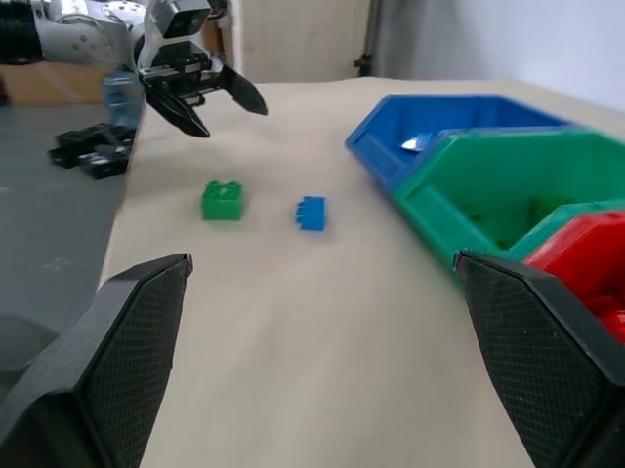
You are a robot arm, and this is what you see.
**Along the viewing direction, how far away is the loose blocks near (223, 199)?**
307 mm

**Tell me whether pixel (126, 450) is closer to the camera than pixel (208, 197).**
yes

**How far into the scene is pixel (246, 154), counting from the camera?**
428 mm

**How far is the loose blocks near (223, 199) located from pixel (208, 197)?**
12 mm

**Give me the range from the camera to pixel (104, 46).**
354 mm

**If you measured from the camera, would pixel (557, 270) or pixel (368, 226) be closer?**
pixel (557, 270)

**I want to know how far pixel (450, 299) is from the camera.**
244 mm

